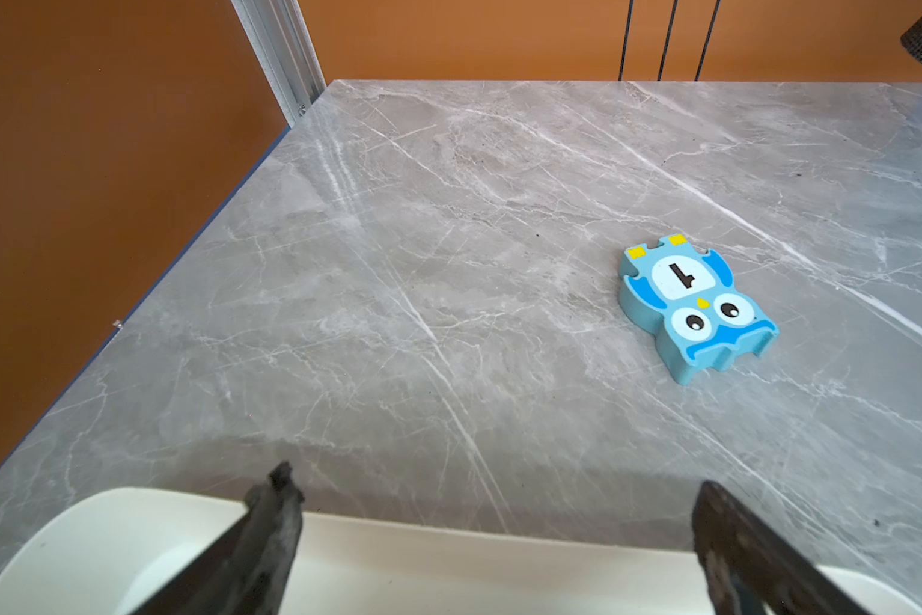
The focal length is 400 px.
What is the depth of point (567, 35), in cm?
38.8
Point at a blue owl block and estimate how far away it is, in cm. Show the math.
Location: (678, 297)
Edges: (646, 246), (732, 362)
Span in the image = sqrt((732 - 646)**2 + (362 - 246)**2) = 144 px
Actual span ~ 6.7 cm
Depth = focal length * actual span / span in the image = 400 * 6.7 / 144 = 18.6 cm
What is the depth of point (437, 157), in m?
0.319
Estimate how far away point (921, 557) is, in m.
0.142
